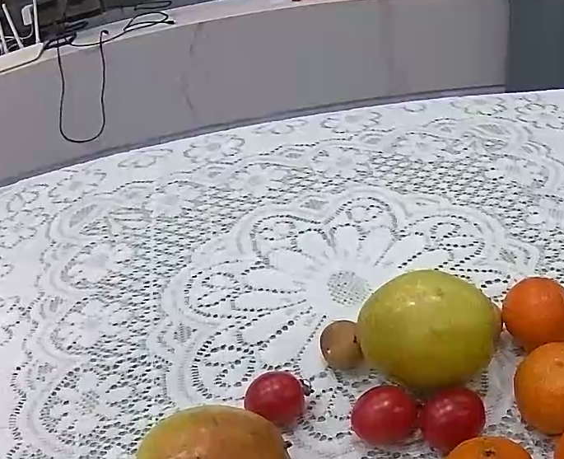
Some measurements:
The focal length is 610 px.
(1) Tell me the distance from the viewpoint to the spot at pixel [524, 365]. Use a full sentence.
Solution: Along the camera's viewing axis, the spot at pixel [524, 365] is 28.0 centimetres out.
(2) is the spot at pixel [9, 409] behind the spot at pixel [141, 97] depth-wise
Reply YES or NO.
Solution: NO
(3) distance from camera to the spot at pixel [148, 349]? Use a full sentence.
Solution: The range from the camera to the spot at pixel [148, 349] is 37.3 centimetres.
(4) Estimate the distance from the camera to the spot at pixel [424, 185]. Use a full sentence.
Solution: The image puts the spot at pixel [424, 185] at a depth of 49.3 centimetres.
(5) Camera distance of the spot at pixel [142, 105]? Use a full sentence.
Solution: The image puts the spot at pixel [142, 105] at a depth of 162.3 centimetres.
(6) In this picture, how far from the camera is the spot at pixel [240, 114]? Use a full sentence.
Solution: The spot at pixel [240, 114] has a depth from the camera of 168.1 centimetres.
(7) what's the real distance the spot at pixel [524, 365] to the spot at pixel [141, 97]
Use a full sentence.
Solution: The Euclidean distance from the spot at pixel [524, 365] to the spot at pixel [141, 97] measures 148.8 centimetres.
